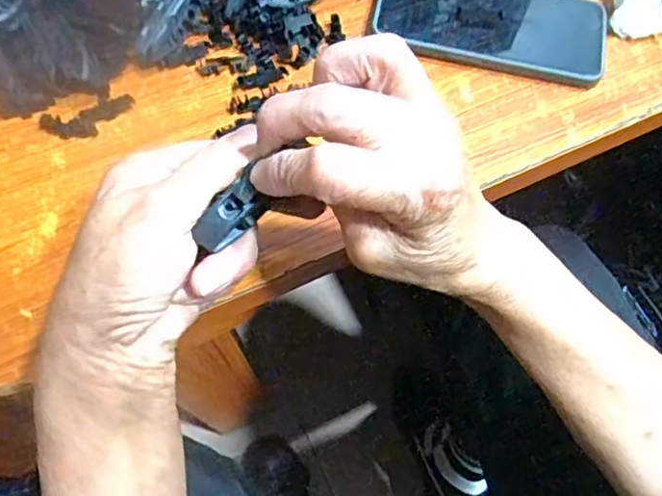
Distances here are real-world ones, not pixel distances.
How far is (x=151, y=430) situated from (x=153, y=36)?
0.259 metres

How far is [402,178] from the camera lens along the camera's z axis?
0.746 feet

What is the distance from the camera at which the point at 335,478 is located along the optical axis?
869 millimetres

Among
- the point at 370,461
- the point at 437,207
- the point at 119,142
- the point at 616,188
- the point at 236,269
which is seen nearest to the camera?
the point at 437,207

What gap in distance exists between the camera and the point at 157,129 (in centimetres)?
38.8

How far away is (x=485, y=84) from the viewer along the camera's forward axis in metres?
0.399

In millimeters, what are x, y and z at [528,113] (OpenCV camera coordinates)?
(135, -92, 389)

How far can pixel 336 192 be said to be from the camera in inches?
8.79

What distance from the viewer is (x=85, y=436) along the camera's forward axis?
10.02 inches

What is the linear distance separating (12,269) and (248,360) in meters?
0.598

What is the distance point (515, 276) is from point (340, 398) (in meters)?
0.661

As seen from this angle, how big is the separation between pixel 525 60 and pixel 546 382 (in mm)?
227

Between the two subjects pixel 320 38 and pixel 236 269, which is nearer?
pixel 236 269

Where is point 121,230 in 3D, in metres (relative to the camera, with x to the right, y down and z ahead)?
(-0.086, -0.007, 0.249)

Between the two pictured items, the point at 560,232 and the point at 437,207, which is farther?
the point at 560,232

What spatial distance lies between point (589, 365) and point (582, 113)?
0.186m

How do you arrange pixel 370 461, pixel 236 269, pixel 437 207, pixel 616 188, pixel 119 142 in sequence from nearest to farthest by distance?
1. pixel 437 207
2. pixel 236 269
3. pixel 119 142
4. pixel 616 188
5. pixel 370 461

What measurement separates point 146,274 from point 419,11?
28.5 centimetres

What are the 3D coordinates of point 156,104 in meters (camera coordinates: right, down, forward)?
(-0.114, -0.095, 0.396)

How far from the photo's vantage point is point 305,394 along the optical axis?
2.992ft

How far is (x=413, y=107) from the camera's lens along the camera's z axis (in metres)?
0.239

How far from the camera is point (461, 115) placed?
0.390 meters
